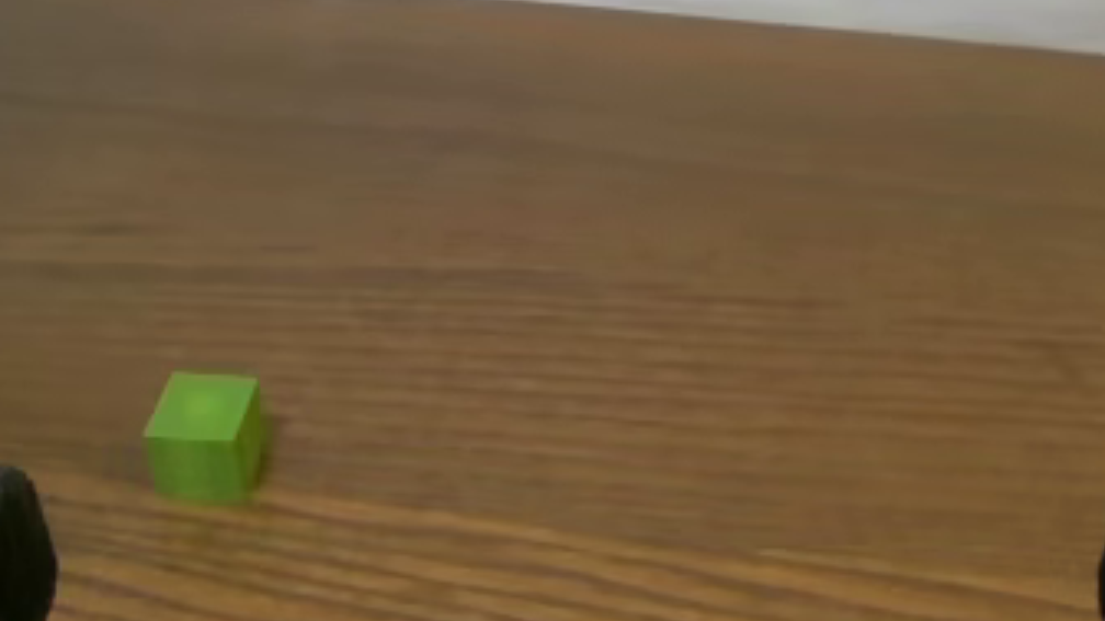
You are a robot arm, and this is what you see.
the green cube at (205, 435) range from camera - 31 centimetres
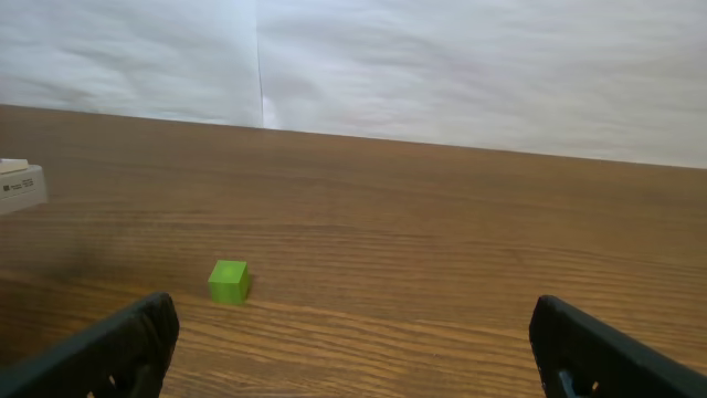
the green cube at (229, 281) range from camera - 31 centimetres
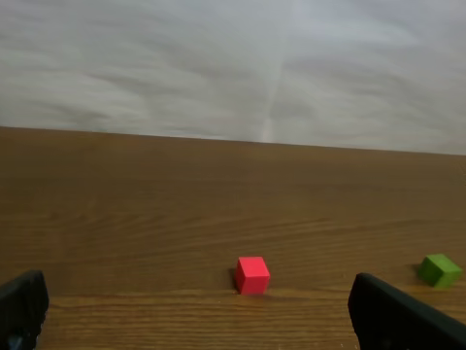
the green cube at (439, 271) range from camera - 35 centimetres
